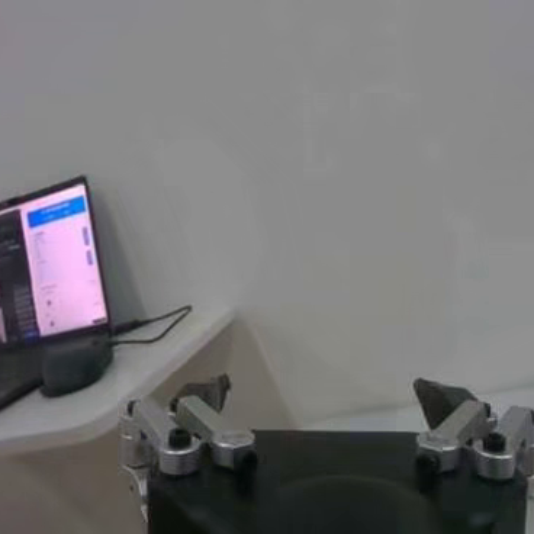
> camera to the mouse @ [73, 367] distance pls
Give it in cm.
Roughly 50.8cm
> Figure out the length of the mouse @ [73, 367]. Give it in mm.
Roughly 78mm
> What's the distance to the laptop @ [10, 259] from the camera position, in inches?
Roughly 30.3in
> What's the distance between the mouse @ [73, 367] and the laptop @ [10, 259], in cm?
Roughly 36.8cm
